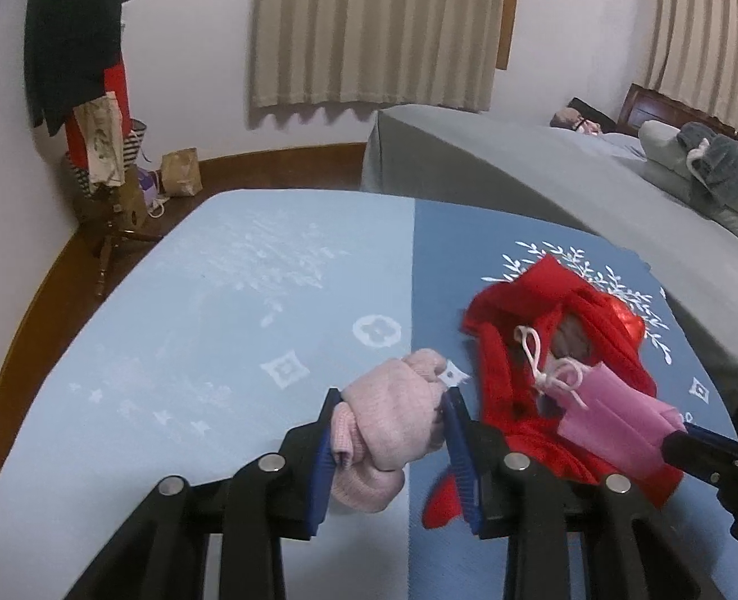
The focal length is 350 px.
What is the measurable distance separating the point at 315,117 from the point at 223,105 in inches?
21.54

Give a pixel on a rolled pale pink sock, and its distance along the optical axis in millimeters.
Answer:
[388,420], 101 millimeters

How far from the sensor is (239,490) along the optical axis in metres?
0.07

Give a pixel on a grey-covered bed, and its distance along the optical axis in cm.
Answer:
(591, 178), 84.5 cm

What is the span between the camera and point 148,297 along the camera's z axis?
25.3 centimetres

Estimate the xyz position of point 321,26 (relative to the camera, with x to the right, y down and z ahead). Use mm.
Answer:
(-285, -1462, 1404)

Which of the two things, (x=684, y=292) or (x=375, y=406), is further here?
(x=684, y=292)

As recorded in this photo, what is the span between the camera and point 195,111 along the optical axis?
1.52 metres

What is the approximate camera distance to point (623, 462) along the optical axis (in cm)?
12.8

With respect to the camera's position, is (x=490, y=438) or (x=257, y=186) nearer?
(x=490, y=438)

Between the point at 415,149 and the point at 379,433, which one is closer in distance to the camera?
the point at 379,433

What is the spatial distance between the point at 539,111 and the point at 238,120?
7.364 ft

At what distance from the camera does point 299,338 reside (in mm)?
229

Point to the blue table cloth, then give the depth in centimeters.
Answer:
(197, 319), 23.7 centimeters

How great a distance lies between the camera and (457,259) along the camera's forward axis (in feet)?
1.04

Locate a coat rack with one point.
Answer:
[78,38]

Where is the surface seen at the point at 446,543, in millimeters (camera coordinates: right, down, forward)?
(34, 114, 129)

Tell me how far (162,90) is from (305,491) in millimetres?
2071

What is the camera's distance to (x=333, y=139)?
1933 millimetres

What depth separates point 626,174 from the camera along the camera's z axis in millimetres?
1103

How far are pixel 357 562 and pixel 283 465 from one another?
0.09 meters
